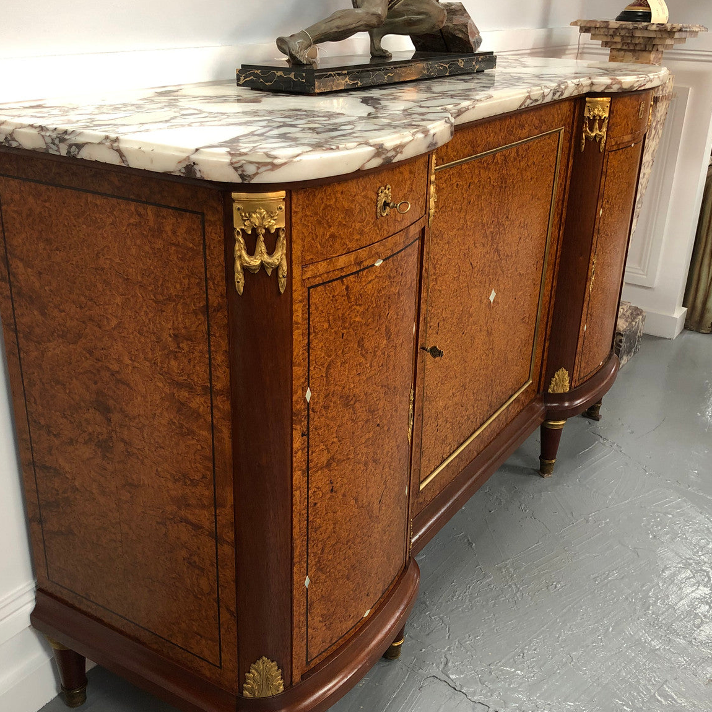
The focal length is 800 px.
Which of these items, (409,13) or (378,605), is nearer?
(378,605)

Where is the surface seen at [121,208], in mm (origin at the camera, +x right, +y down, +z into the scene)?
(-367, -230, 1247)

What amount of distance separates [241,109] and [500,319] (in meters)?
1.02

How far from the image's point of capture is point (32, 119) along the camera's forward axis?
1.30 m

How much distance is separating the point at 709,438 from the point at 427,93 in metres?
1.98

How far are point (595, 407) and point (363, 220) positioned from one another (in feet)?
7.07

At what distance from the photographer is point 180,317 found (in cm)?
126

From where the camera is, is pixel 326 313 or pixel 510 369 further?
pixel 510 369

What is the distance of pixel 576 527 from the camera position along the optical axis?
8.22ft

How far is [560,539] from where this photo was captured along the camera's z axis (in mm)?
2446

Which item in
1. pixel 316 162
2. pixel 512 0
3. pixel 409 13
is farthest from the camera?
pixel 512 0

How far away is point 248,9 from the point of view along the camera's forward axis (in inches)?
79.0

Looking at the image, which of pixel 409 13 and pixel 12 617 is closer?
pixel 12 617

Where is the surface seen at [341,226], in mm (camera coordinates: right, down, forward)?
(-22, -199, 1230)

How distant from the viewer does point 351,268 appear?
4.21 feet

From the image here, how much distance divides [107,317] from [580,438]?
2157 millimetres

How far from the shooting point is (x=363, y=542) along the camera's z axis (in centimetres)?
152

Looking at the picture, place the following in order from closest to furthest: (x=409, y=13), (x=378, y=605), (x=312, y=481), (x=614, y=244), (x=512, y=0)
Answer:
1. (x=312, y=481)
2. (x=378, y=605)
3. (x=409, y=13)
4. (x=614, y=244)
5. (x=512, y=0)

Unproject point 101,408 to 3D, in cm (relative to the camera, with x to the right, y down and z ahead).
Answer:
(-46, 9, 144)

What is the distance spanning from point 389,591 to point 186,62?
4.22 feet

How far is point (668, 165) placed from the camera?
3.80m

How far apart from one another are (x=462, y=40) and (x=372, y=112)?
0.92 meters

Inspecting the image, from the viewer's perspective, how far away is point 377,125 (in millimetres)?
1320
